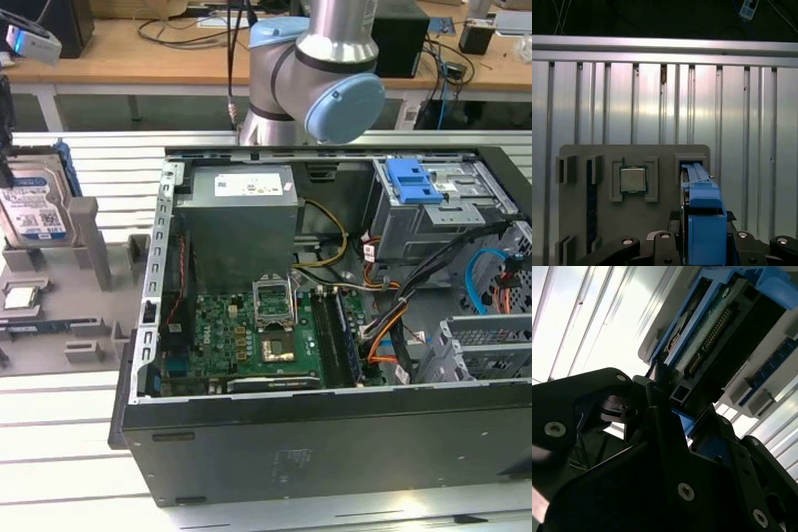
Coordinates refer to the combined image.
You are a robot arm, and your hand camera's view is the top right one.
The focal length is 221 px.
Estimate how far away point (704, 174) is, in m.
0.183
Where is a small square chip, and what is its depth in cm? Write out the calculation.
Location: (634, 179)
Opposite edges: (633, 166), (633, 192)
Span in pixels = 192 - 166 = 26 px
Real span: about 3.4 cm
Depth = focal length * real span / span in pixels = 221 * 3.4 / 26 = 28.9 cm
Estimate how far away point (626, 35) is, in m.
1.135
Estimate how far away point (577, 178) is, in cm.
29.9
